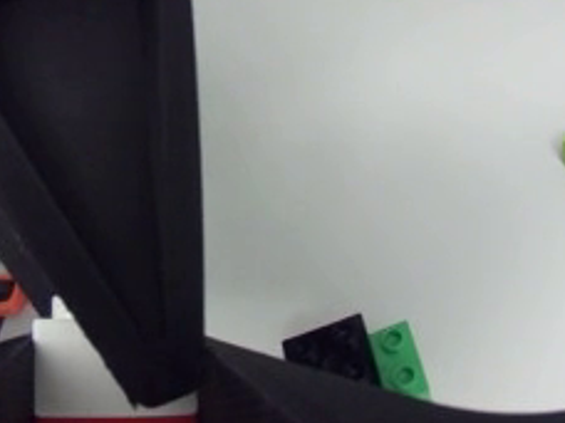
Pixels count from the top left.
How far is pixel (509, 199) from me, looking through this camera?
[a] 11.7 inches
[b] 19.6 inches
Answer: [a]
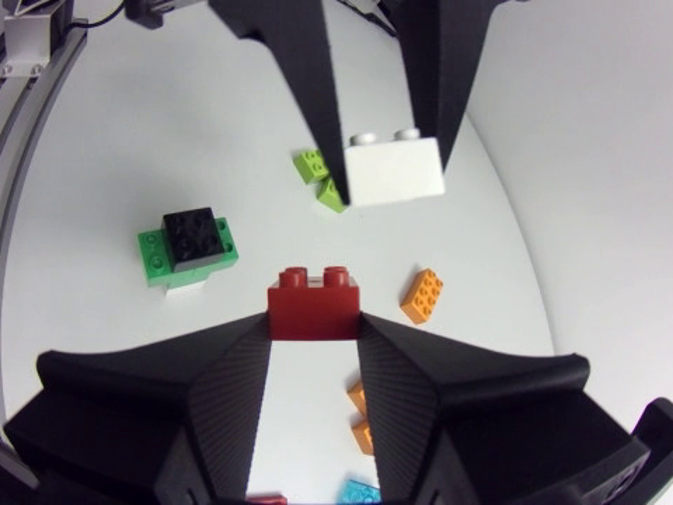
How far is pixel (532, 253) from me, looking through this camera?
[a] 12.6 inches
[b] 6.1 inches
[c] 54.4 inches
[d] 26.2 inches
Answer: [d]
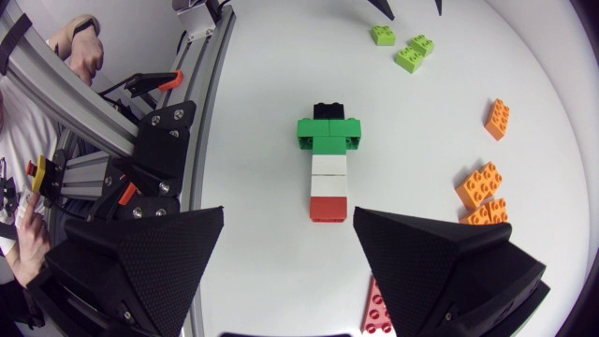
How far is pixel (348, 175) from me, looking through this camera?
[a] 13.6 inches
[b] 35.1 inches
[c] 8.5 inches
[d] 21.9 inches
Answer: [c]
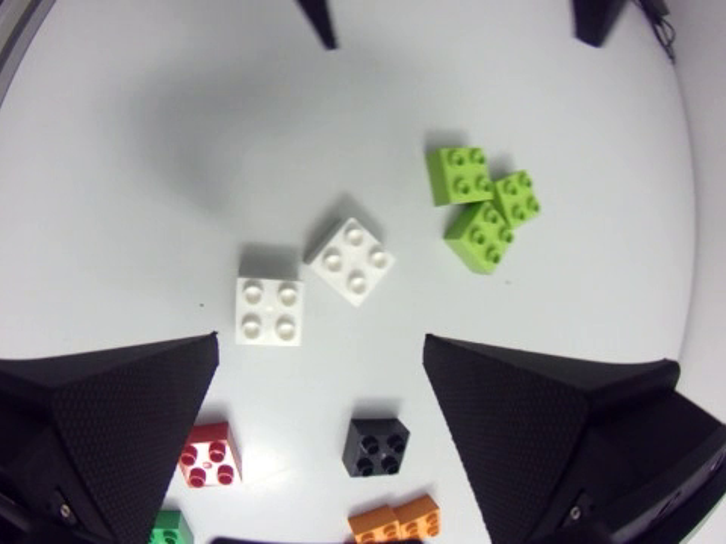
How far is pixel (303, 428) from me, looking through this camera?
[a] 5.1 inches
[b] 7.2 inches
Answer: [b]
